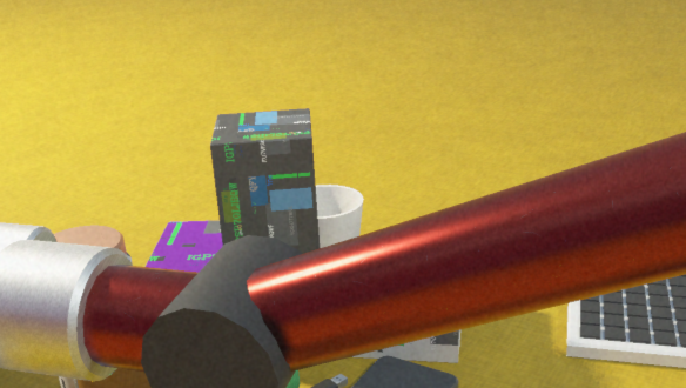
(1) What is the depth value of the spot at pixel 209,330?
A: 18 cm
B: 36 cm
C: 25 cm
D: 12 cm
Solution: B
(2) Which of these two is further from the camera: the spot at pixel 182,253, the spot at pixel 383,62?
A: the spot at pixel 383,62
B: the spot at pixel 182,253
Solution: A
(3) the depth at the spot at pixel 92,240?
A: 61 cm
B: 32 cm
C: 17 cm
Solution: A
